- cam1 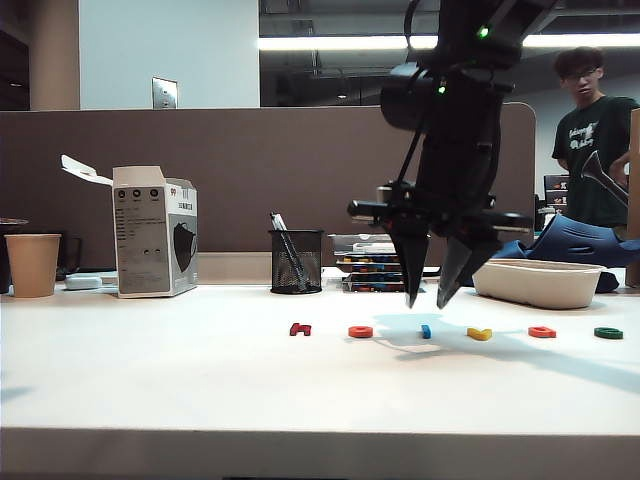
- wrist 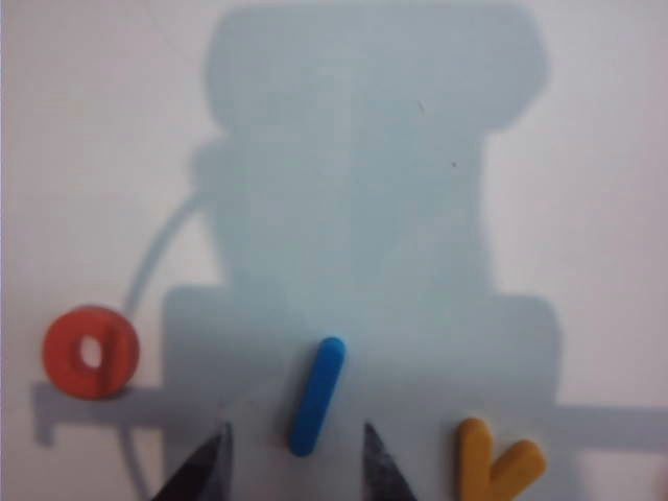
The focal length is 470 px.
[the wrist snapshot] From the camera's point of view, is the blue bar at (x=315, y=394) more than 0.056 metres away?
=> yes
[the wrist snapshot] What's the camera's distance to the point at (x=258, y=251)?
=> The z-distance from the camera to the point at (x=258, y=251) is 0.122 metres.
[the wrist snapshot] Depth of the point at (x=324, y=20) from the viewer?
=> From the lens, the point at (x=324, y=20) is about 0.115 metres away.
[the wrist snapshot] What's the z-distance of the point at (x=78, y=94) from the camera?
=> The estimated depth of the point at (x=78, y=94) from the camera is 0.120 metres.
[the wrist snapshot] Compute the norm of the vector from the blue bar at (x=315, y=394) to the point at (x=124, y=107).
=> The real-world distance between the blue bar at (x=315, y=394) and the point at (x=124, y=107) is approximately 0.087 metres.
